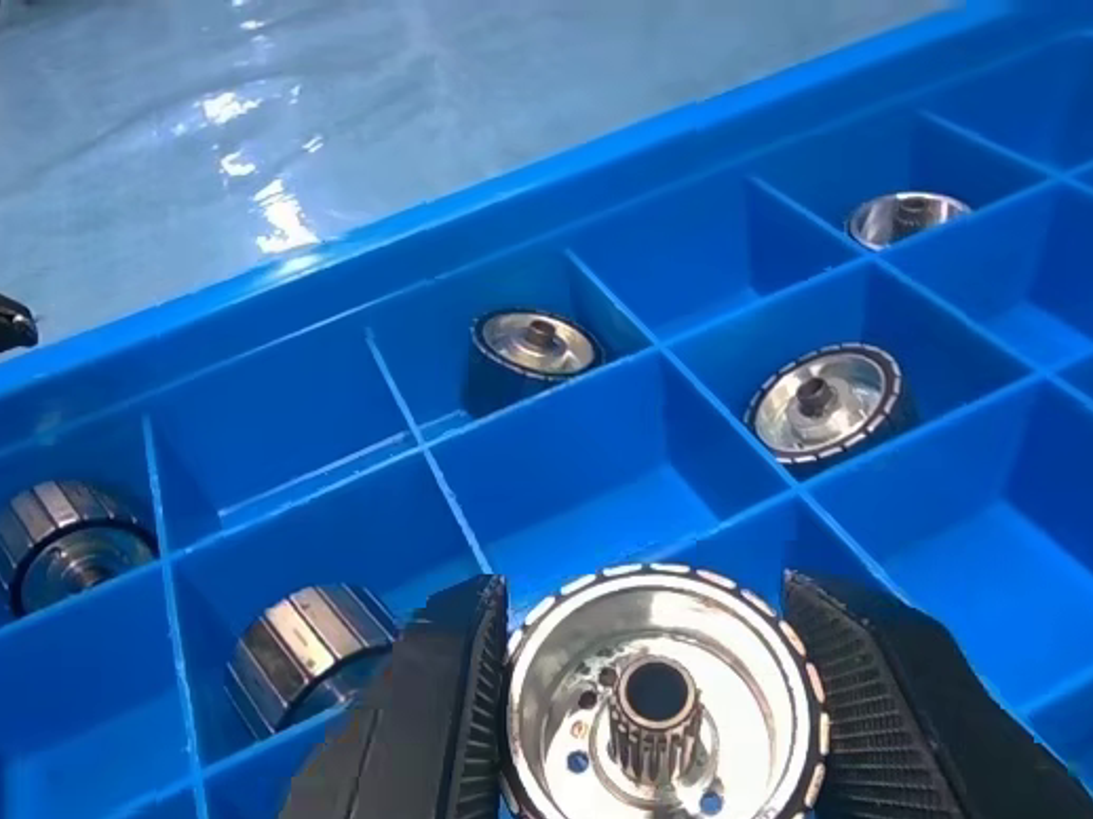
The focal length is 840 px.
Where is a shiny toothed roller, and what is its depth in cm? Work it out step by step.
Position in the image: (667, 722)
Edges: (503, 750), (829, 720)
Size in the image = sqrt((829 - 503)**2 + (750 - 720)**2) = 327 px
Real size ~ 3.5 cm
Distance = focal length * real size / size in the image = 840 * 3.5 / 327 = 9.0 cm
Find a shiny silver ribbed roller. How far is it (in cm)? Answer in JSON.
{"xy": [62, 537], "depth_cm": 17.8}
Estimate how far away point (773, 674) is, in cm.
9.1
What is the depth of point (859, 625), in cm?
8.6
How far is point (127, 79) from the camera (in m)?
0.495
